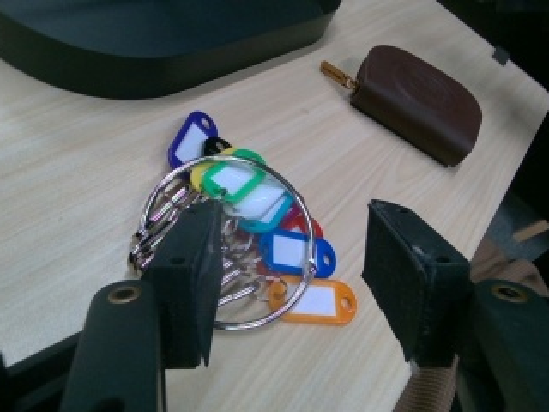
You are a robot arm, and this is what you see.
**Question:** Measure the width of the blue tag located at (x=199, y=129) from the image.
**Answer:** Around 15 mm.

